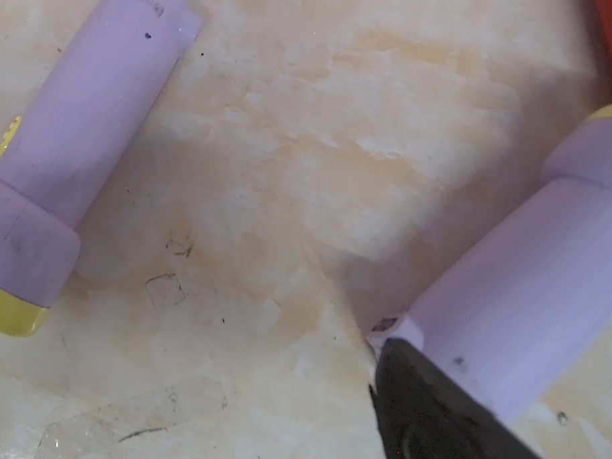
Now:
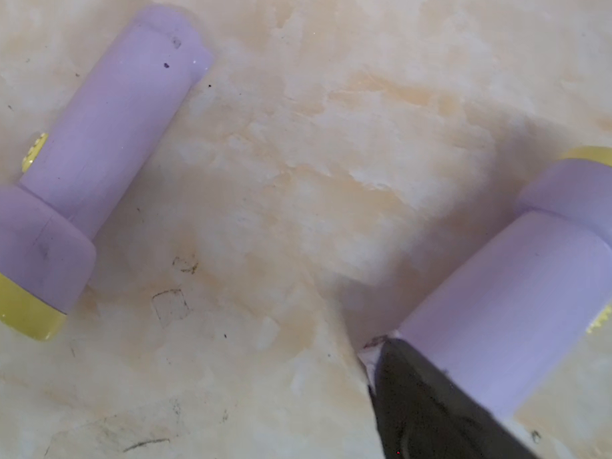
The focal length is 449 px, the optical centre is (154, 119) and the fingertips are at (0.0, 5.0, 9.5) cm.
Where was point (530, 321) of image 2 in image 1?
[558, 302]
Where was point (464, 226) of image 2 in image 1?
[484, 195]
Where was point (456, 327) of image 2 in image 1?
[472, 311]
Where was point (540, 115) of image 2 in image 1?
[573, 67]
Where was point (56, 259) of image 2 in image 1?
[32, 252]
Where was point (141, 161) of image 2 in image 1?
[125, 142]
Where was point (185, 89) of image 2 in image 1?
[172, 60]
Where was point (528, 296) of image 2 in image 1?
[555, 275]
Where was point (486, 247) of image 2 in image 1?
[509, 220]
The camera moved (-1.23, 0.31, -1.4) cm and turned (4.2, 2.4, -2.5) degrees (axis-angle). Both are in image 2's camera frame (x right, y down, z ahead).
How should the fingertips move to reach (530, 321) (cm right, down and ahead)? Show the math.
Match in image 1: (558, 302)
Lens distortion: small
Without the rotation = (558, 302) rotated by (-4.2, -2.4, 2.5) degrees = (529, 351)
Parallax in y = 351 - 321 = 30 px
Pixels from centre = 351 - 119 = 232 px
Depth = (focal length * move down - pixels from centre * move ahead) / parallax = (449 * 0.31 - 232 * (-1.4)) / 30 = (139.19 - (-324.8)) / 30 = 463.99 / 30 = 15.5 cm
Right of the camera ~ 13.0 cm
Down from the camera ~ 6.6 cm
From the fingertips = (right, down, depth) - fingertips = (13.0, 6.6, 15.5) - (0.0, 5.0, 9.5) = (13.0, 1.6, 6.0) cm
Between the fingers? no
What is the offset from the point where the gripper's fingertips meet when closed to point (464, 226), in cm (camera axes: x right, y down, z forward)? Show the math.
Match in image 1: (484, 195)
Lens distortion: small, but non-square pixels can throw off triangulation
Estimated depth ~ 18.9 cm
Right of the camera ~ 13.1 cm
Down from the camera ~ 4.3 cm
From the fingertips = (right, down, depth) - fingertips = (13.1, 4.3, 18.9) - (0.0, 5.0, 9.5) = (13.1, -0.7, 9.4) cm
Between the fingers? no
